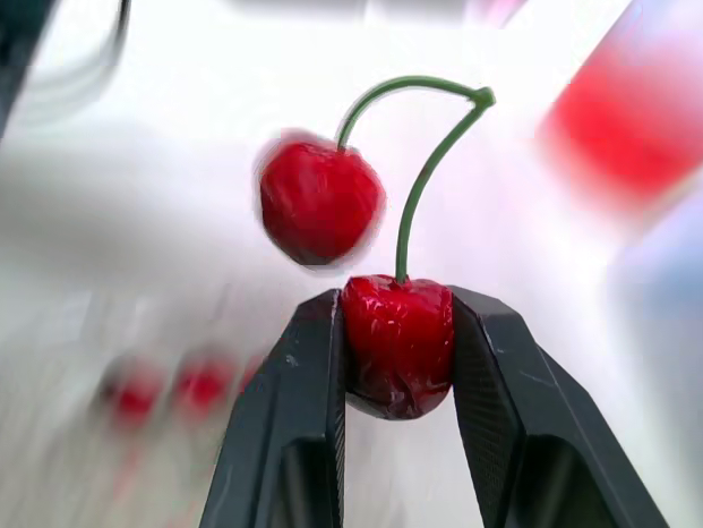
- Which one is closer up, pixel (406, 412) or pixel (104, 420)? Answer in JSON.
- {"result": "pixel (406, 412)"}
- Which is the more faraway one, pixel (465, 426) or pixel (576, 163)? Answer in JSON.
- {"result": "pixel (576, 163)"}
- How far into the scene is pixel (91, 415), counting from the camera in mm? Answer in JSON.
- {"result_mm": 234}
